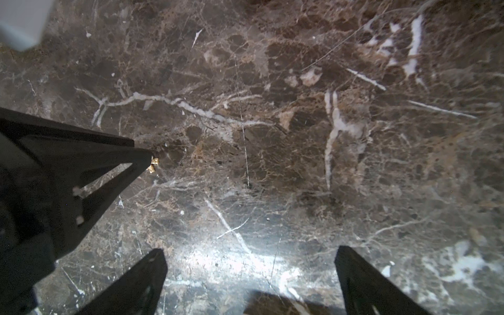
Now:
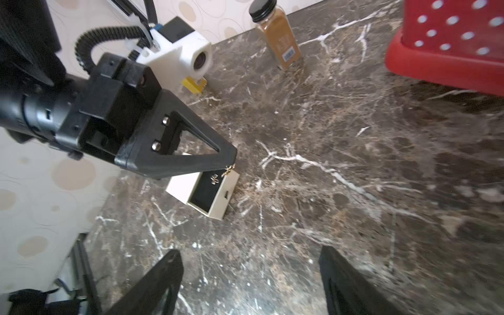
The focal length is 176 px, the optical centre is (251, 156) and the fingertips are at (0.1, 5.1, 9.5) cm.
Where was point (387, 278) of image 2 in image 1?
[247, 194]
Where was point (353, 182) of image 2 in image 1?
[201, 108]
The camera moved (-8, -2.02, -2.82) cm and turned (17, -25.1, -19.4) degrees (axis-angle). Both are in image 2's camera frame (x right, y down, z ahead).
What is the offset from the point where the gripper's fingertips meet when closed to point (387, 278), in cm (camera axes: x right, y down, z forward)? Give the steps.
Same point in image 1: (247, 194)
Lens distortion: small
With the camera's turn undone = (247, 194) rotated by (-17, 25.1, 19.4) degrees = (306, 270)
Shift in x = 306 - 387 = -81 px
Pixels from centre = 306 - 251 = 55 px
Depth = (focal length · move right - pixels from centre · move ahead) / shift = (176 · (-8) - 55 · (-2.82)) / (-81) = (-1408 - (-155.1)) / (-81) = -1252.9 / (-81) = 15.5 cm
Right of the camera ≈ 12.0 cm
Down from the camera ≈ 10.0 cm
Offset = (right, down, depth) - fingertips = (12.0, 10.0, 15.5) - (0.1, 5.1, 9.5) = (11.9, 4.9, 6.0) cm
Between the fingers? no
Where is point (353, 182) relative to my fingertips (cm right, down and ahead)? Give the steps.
Same point in image 1: (201, 108)
Lens distortion: small
With the camera's turn undone = (201, 108) rotated by (-17, 25.1, 19.4) degrees = (288, 161)
Shift in x = 288 - 353 = -65 px
Pixels from centre = 288 - 251 = 37 px
Depth = (focal length · move right - pixels from centre · move ahead) / shift = (176 · (-8) - 37 · (-2.82)) / (-65) = (-1408 - (-104.34)) / (-65) = -1303.66 / (-65) = 20.1 cm
Right of the camera ≈ 11.6 cm
Down from the camera ≈ 2.8 cm
Offset = (right, down, depth) - fingertips = (11.6, 2.8, 20.1) - (0.1, 5.1, 9.5) = (11.5, -2.3, 10.6) cm
Between the fingers? no
